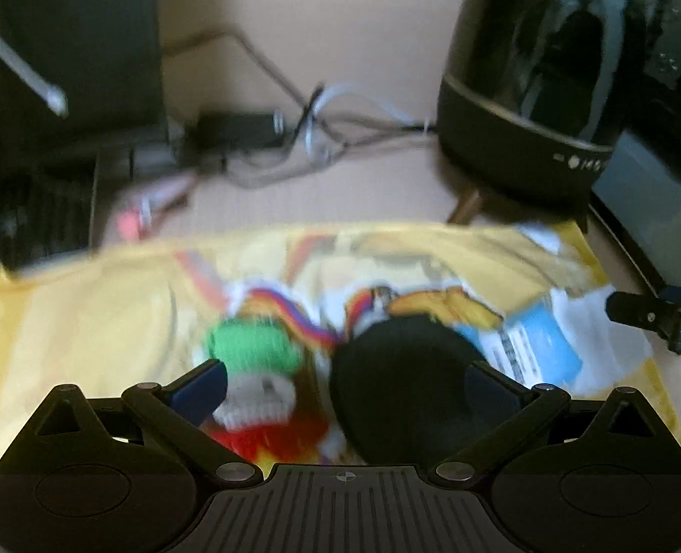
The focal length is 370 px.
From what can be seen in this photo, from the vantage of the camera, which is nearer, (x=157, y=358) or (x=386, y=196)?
(x=157, y=358)

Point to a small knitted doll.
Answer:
(257, 383)

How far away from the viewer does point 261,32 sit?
0.37 meters

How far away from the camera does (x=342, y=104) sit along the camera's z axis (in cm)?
44.9

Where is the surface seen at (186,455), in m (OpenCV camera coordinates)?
(-0.031, 0.036, 0.064)

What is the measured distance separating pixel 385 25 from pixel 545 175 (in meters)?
0.27

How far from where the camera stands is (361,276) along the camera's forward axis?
32.4 centimetres

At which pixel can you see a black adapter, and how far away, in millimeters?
(240, 131), 414 millimeters

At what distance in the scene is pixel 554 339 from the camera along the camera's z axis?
0.24m

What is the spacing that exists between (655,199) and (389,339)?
362mm

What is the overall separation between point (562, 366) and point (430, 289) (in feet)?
0.44

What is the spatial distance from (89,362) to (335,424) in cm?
19.8

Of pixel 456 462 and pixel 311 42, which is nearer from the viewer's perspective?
pixel 456 462

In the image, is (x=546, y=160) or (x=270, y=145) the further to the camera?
(x=270, y=145)

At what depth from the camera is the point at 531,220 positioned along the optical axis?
1.280ft

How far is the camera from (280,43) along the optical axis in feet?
1.25

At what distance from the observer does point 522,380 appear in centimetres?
21.9

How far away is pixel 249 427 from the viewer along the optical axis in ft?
0.56

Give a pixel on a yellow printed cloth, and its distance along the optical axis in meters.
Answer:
(95, 303), 0.278 meters

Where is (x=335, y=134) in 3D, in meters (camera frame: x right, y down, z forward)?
(-0.007, -0.194, 0.484)
